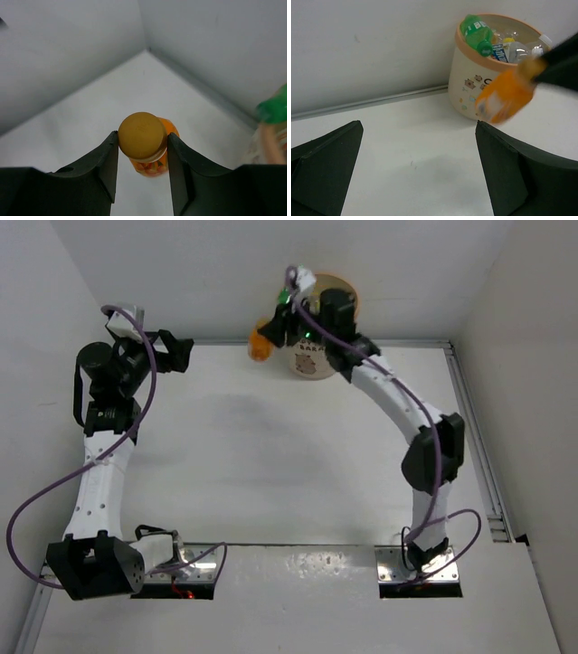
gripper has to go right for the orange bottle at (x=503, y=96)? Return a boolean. True
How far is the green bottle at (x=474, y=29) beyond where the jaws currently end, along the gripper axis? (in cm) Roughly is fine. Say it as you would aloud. Thirty-four centimetres.
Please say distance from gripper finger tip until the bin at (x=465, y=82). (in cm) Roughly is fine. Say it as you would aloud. Forty-three centimetres.
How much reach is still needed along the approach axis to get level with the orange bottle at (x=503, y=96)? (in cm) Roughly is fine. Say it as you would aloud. Eleven centimetres.
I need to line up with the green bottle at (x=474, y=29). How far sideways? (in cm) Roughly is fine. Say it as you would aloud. Twelve centimetres right.
